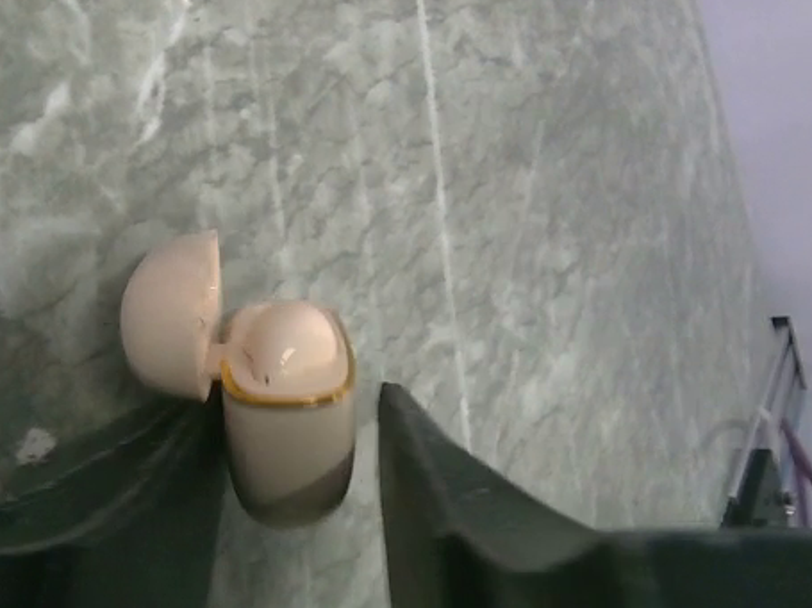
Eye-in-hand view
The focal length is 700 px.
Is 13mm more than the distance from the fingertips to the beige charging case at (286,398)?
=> no
